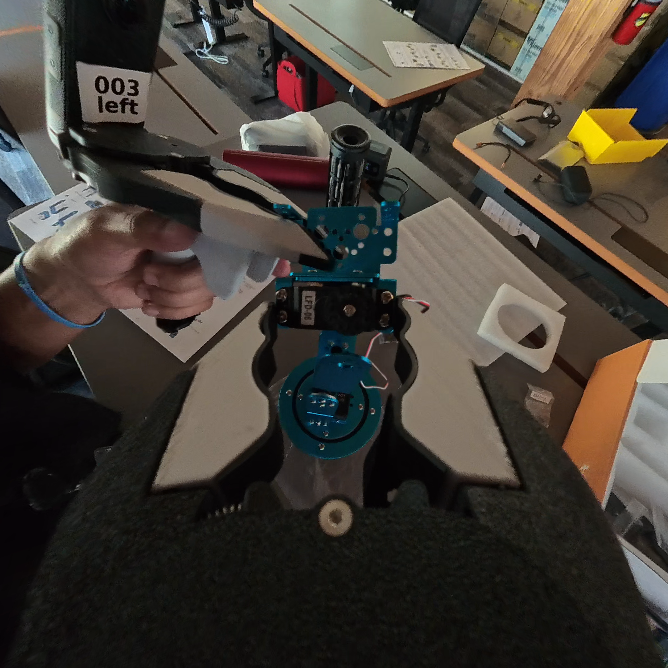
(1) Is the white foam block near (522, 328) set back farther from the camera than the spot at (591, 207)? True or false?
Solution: False.
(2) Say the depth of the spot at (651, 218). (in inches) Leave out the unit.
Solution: 41.7
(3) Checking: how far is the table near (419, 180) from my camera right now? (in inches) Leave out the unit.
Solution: 25.3
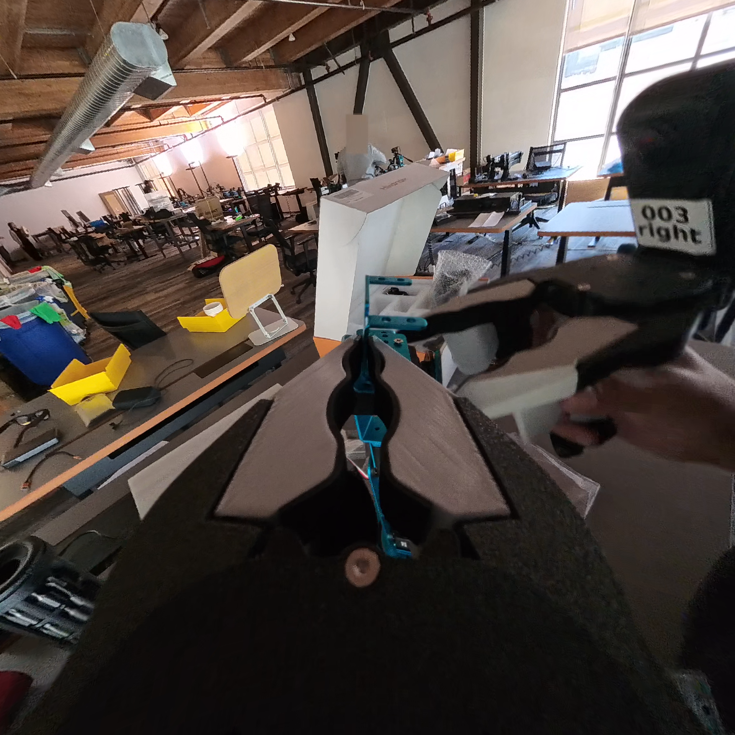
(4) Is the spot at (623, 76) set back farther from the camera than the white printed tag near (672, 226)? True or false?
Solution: True.
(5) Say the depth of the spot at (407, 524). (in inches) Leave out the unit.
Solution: 2.9
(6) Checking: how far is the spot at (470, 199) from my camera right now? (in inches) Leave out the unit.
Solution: 110.4
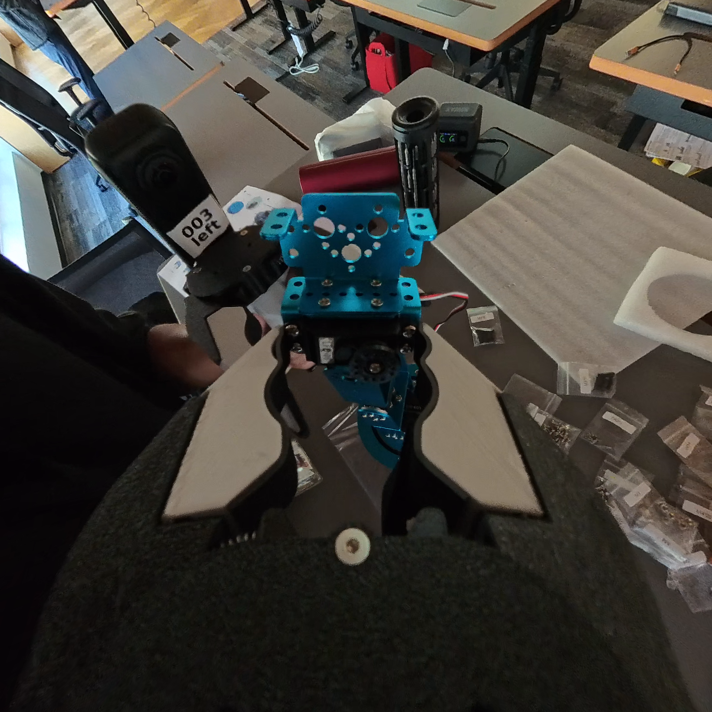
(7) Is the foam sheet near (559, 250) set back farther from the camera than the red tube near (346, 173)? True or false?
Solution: False.
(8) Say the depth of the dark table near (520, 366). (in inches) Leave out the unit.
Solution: 15.4
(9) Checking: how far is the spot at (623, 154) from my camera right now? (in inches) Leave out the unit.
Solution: 18.3
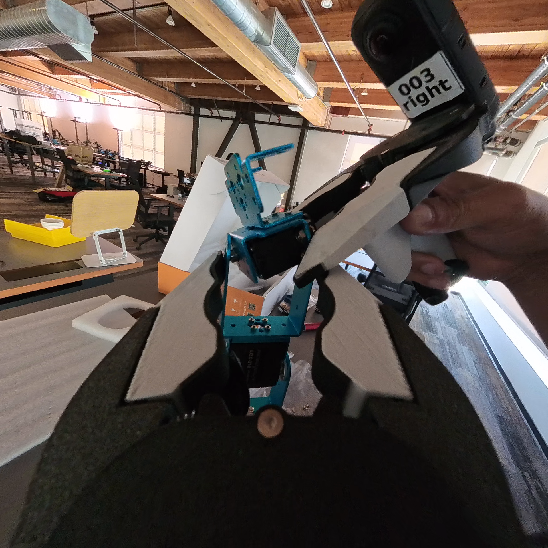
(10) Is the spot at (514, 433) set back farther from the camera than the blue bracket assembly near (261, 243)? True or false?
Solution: True.
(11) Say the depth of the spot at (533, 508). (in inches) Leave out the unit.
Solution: 50.0
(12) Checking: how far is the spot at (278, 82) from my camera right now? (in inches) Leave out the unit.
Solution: 146.5
